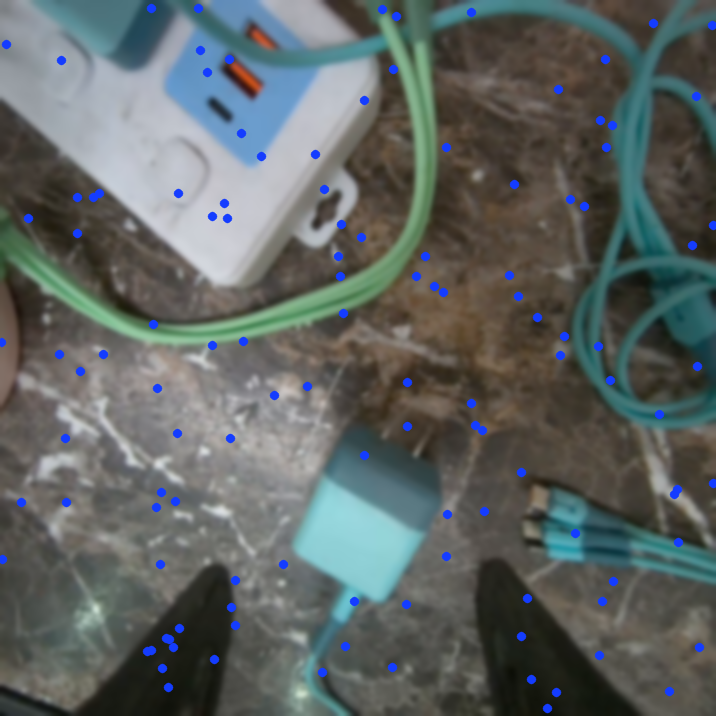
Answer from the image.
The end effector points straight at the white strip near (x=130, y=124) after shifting 6.4 cm to the left and 9.1 cm up.
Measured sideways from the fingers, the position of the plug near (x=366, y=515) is 0.5 cm to the right.
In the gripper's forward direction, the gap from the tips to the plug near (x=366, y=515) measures 3.6 cm.
